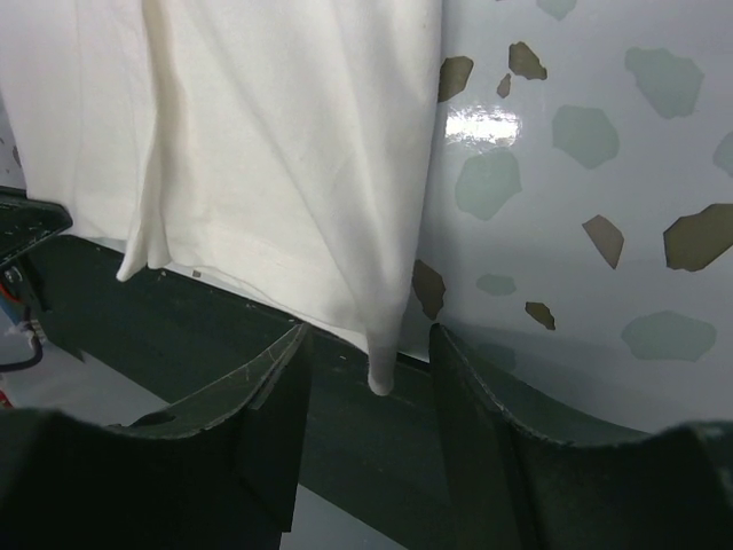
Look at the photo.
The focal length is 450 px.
Q: Which object lies further away from the lens, point x=519, y=158 or the white shirt at x=297, y=150?
A: Between point x=519, y=158 and the white shirt at x=297, y=150, the object deeper in the scene is the white shirt at x=297, y=150.
Q: Guess how far point x=686, y=471 is from the lens.
A: In this image, the depth of point x=686, y=471 is roughly 0.034 metres.
Q: How much distance separates the camera from point x=394, y=71?
A: The depth of point x=394, y=71 is 0.110 metres.
Q: how far apart point x=351, y=143 and the white shirt at x=297, y=150
A: Measured point to point, point x=351, y=143 and the white shirt at x=297, y=150 are 0.018 metres apart.
Q: What is the distance between the camera and point x=351, y=143?
A: Along the camera's viewing axis, point x=351, y=143 is 0.124 metres out.
Q: When you look at this picture and think about how far things are from the camera, which would you say is nearer, point x=78, y=265 or point x=393, y=434?
A: Of point x=78, y=265 and point x=393, y=434, the one in front from the camera's view is point x=393, y=434.
